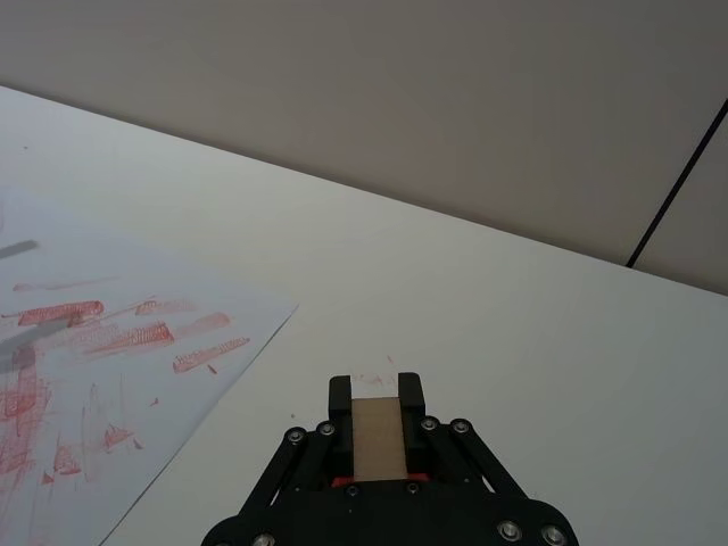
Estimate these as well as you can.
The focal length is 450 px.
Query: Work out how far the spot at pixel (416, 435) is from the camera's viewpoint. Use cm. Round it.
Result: 14 cm
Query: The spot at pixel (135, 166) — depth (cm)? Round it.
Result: 38 cm
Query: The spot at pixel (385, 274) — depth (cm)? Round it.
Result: 31 cm
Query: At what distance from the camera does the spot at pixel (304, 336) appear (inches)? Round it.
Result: 10 in
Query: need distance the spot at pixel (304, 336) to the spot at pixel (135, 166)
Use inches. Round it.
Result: 9 in
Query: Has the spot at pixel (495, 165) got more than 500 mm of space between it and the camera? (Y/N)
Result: N
